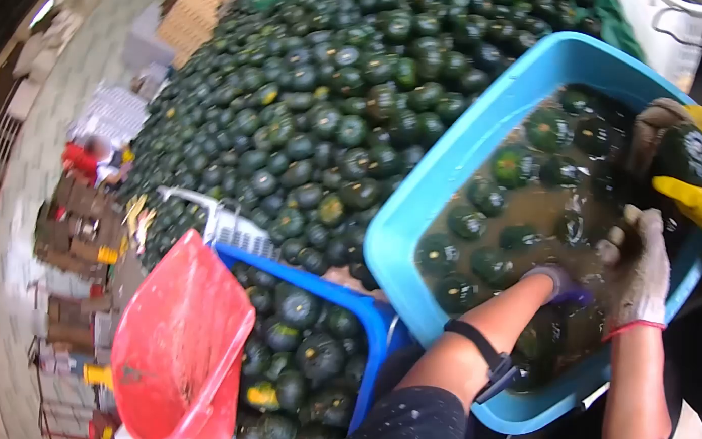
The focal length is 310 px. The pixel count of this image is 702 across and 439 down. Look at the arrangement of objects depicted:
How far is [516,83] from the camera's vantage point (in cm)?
45.3

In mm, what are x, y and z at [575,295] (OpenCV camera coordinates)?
(340, 122, 373)

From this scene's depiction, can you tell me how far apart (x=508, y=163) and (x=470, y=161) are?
0.249ft

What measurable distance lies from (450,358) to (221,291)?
1.567 feet

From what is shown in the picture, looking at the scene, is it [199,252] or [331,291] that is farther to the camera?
[199,252]

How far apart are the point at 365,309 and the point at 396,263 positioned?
0.125 metres

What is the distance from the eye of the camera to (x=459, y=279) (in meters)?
0.548

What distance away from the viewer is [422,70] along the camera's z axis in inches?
29.44

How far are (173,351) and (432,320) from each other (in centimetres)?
71.9

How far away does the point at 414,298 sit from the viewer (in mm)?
523

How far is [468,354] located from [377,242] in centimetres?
29.9

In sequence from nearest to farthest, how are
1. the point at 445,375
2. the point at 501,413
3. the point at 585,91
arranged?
the point at 445,375, the point at 501,413, the point at 585,91

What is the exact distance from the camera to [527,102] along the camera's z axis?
1.619ft

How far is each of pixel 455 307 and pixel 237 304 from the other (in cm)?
39.8

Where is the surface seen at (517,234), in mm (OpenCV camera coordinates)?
(299, 30, 503)

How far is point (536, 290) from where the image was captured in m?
0.359

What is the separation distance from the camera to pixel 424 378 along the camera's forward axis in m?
0.272

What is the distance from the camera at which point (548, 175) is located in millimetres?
482

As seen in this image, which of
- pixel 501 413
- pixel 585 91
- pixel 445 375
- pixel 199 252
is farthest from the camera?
pixel 199 252

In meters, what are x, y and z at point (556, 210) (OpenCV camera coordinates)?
(0.366, -0.014, 0.468)

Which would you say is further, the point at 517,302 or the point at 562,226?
the point at 562,226

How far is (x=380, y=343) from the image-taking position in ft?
1.493

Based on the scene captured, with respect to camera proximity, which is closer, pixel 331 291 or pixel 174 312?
pixel 331 291
